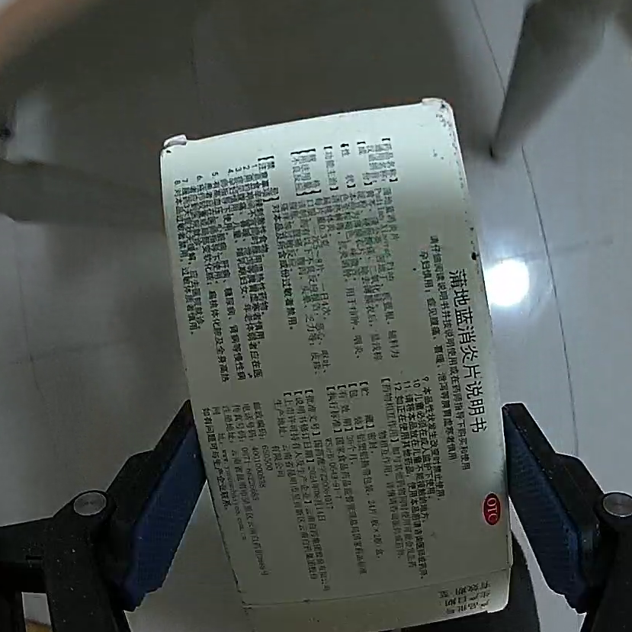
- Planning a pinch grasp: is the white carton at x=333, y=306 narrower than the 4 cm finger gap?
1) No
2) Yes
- 1
